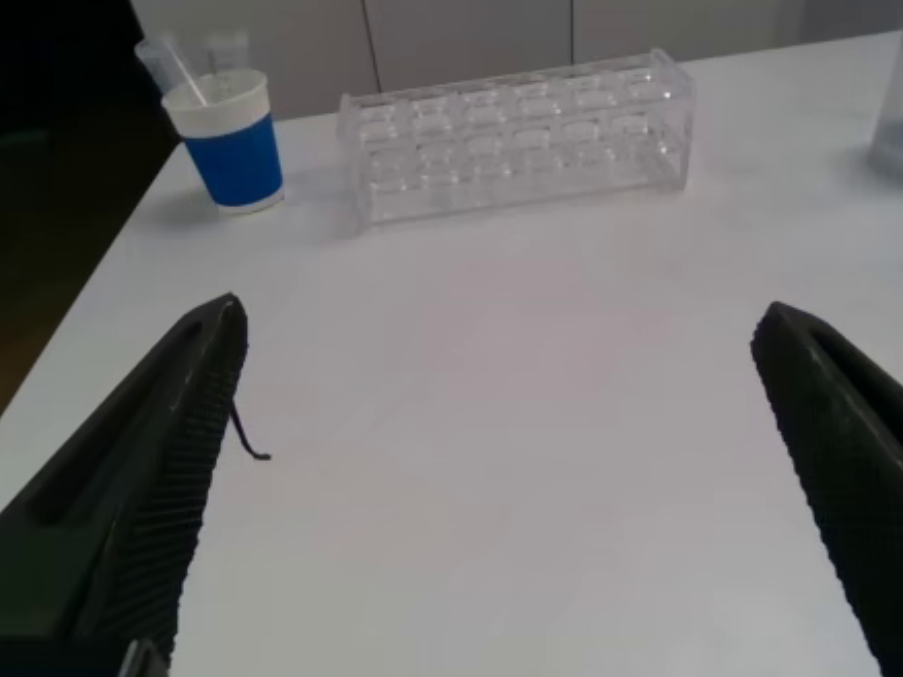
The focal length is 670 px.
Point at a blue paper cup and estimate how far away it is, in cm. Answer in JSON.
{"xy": [227, 131], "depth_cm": 48.1}
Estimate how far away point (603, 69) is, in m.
0.486
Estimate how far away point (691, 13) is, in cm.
113.5
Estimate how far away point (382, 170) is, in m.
0.466
